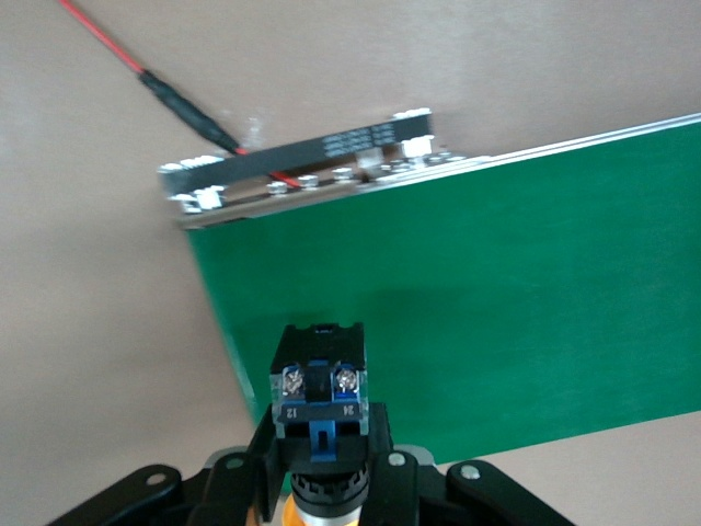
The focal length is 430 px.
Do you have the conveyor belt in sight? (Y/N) Y
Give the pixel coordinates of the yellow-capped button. (318, 384)
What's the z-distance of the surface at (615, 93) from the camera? 23.5 centimetres
